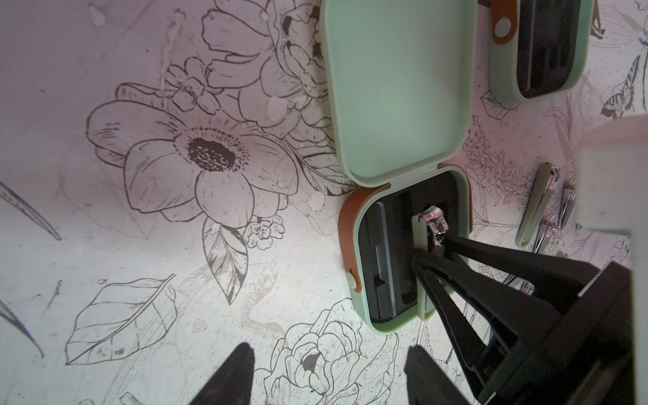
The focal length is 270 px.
nearest pick (the surface at (250, 62), the surface at (294, 326)) = The surface at (250, 62).
d(the surface at (230, 175), the surface at (319, 349)) = 135 millimeters.
camera depth of the surface at (421, 129) = 180 millimeters.
